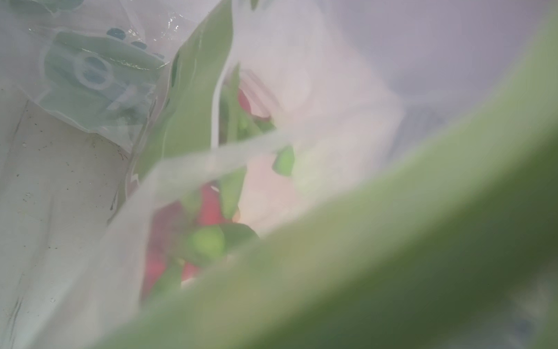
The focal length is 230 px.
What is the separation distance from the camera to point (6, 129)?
9.15 inches

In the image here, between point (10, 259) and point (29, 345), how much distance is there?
0.277 ft

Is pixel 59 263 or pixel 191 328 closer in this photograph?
pixel 191 328

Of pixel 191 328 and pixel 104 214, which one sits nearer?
pixel 191 328

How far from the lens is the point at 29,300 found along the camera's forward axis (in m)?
0.214

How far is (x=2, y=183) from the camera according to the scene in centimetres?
22.2

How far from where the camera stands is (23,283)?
214 mm

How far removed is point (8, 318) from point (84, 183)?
0.144 metres

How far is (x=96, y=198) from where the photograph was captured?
26.1 centimetres

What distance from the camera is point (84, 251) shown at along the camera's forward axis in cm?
24.5

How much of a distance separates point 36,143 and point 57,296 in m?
0.164

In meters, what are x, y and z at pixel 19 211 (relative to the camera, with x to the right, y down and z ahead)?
(-0.283, 0.037, 0.224)

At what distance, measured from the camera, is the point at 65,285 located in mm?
230

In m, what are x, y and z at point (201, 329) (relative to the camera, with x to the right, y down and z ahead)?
(-0.032, 0.059, 0.090)

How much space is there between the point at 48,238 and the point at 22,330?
0.088 meters

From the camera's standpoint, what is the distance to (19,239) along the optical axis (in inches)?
8.66

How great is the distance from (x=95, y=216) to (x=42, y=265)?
67mm

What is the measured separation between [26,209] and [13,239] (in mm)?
31

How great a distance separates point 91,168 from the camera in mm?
264

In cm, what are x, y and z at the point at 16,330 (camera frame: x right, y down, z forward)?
(-26.8, 14.9, 20.5)
